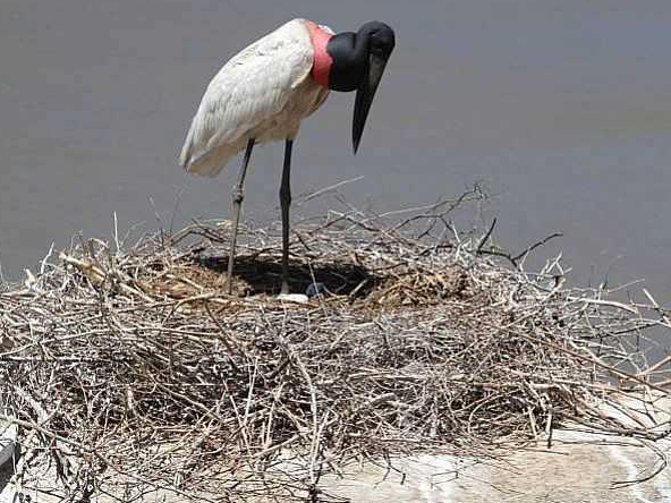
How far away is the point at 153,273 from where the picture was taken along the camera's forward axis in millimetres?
8865

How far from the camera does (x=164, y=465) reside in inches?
265

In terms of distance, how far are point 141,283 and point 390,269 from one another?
96 cm

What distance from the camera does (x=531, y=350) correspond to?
25.0 ft

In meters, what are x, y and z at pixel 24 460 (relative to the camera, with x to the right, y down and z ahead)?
(-0.70, 0.47, 6.71)

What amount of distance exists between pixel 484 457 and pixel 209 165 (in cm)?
225

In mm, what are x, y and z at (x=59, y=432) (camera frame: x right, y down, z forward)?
(-650, 426, 7056)

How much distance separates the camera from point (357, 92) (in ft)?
27.6

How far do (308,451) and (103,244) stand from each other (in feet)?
6.70

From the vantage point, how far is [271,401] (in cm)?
703

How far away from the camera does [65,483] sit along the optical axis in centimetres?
656

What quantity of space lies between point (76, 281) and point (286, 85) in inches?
32.2

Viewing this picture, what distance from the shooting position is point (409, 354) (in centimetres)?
742

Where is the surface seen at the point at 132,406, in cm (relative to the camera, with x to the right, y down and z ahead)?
(-47, 36, 700)

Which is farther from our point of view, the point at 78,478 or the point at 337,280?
the point at 337,280

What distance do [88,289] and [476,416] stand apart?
1436mm

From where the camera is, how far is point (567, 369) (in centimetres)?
750

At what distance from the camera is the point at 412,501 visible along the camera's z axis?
21.4 ft

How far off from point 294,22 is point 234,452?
1.85m

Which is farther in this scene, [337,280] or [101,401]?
[337,280]
